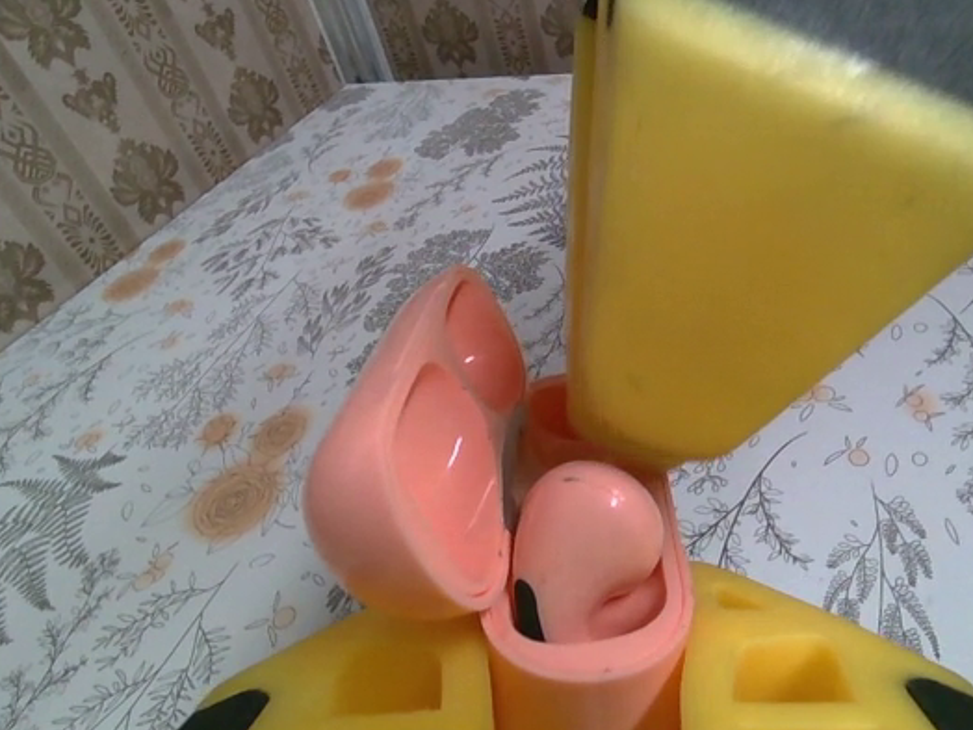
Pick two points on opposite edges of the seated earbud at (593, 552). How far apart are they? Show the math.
Actual size ≈ 1.4 cm
Endpoints: (512, 555), (661, 550)
Apparent size = √((661 − 512)² + (555 − 550)²) = 149 px
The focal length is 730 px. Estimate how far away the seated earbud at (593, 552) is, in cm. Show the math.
Distance = focal length × actual size ÷ apparent size = 730 × 1.4 ÷ 149 = 6.9 cm
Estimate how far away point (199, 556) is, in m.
0.318
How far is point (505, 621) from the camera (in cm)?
6.6
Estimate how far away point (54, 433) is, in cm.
40.4
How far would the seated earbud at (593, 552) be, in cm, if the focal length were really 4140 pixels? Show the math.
Distance = focal length × actual size ÷ apparent size = 4140 × 1.4 ÷ 149 = 38.9 cm
